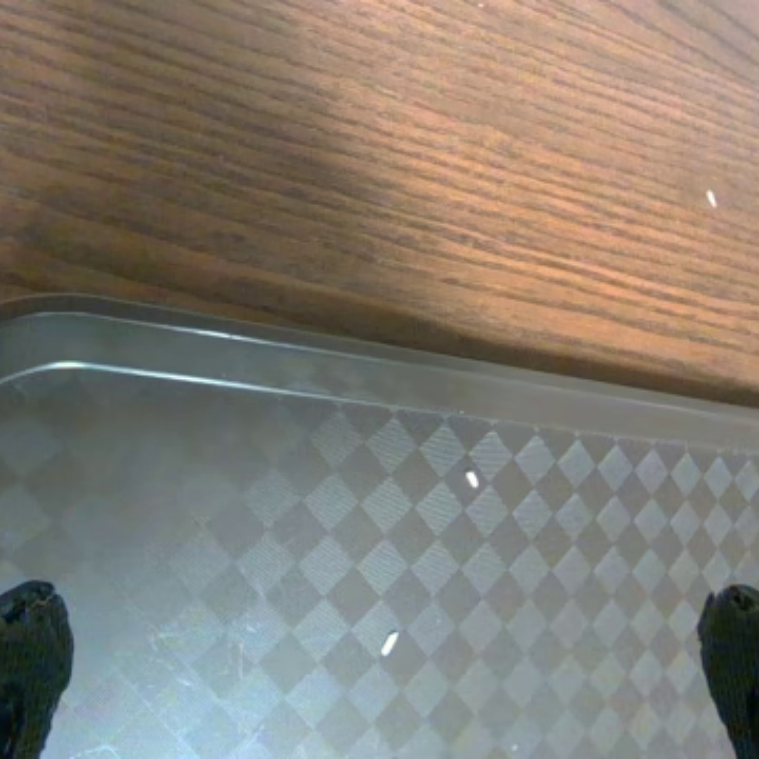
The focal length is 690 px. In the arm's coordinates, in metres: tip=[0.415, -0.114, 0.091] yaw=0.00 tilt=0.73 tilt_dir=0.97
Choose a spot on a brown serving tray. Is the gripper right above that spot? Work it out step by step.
Brown serving tray: pixel (336, 485)
Spot straight below the gripper: (213, 548)
Gap right in the image ≈ 0.034 m
Gap up in the image ≈ 0.017 m
Image right, in the arm's axes = (cos(yaw), sin(yaw)) = (cos(0.00), sin(0.00)) = (1.000, 0.000)
Image up, in the arm's axes = (-sin(yaw), cos(yaw)) = (0.000, 1.000)
Move = gap right × image right + gap up × image up = 0.034 × (1.000, 0.000) + 0.017 × (0.000, 1.000) = (0.034, 0.017) m
Target = tip + move = (0.415, -0.114) + (0.034, 0.017) = (0.449, -0.097) m
Length of the move = √(0.034² + 0.017²) = 0.038 m
Lined up (within 0.02 m)? 0.038 ≥ 0.02, so no
